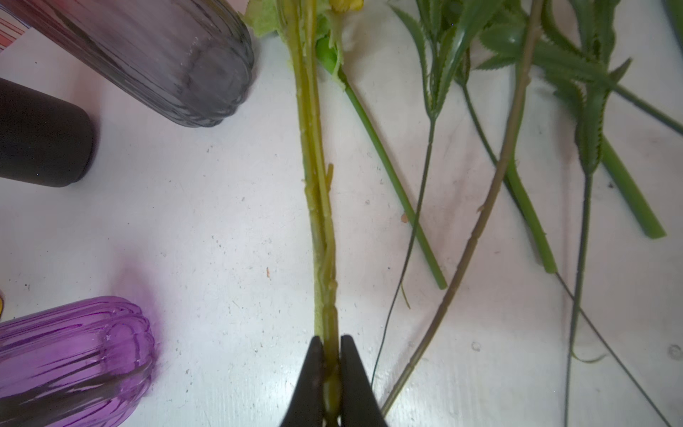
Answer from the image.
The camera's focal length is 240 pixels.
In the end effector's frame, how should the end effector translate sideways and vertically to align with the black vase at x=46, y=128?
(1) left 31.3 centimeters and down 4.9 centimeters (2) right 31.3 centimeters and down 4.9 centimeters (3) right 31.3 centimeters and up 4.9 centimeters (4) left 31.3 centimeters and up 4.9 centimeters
4
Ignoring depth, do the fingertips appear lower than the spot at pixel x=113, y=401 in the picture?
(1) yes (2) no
2
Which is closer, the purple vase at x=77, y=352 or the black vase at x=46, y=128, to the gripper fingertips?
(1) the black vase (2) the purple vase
2
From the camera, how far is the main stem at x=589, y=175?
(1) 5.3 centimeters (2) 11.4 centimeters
2
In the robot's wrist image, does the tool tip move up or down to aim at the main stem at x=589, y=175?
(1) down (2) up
2
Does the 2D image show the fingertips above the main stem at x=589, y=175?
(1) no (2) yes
1
